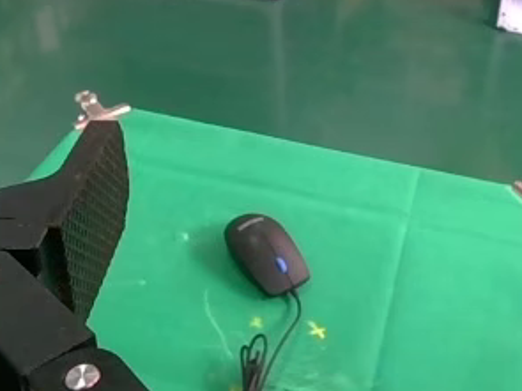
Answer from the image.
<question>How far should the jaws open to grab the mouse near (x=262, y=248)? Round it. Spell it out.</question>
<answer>Six centimetres</answer>
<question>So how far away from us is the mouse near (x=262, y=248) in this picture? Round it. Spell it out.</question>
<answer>Seventy-eight centimetres</answer>
